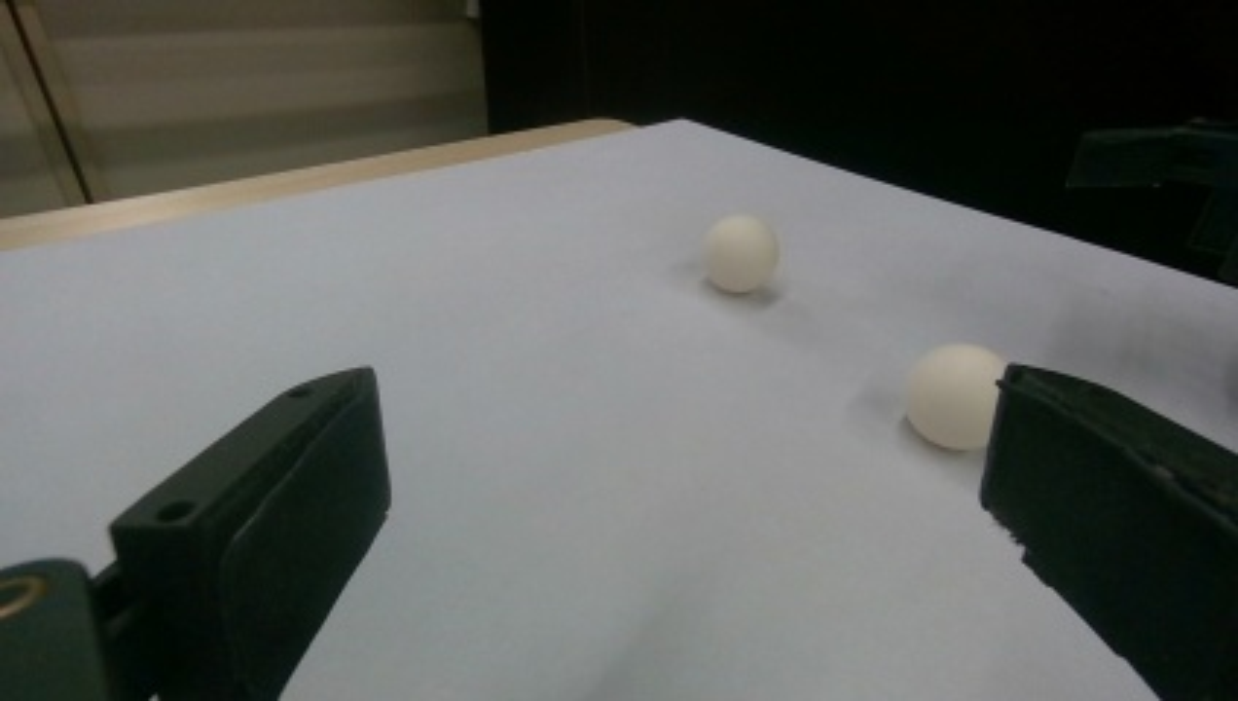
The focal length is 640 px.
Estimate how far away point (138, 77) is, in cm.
118.0
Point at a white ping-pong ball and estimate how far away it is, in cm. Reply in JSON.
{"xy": [956, 372], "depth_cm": 22.7}
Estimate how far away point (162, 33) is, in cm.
117.9
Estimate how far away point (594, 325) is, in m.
0.296
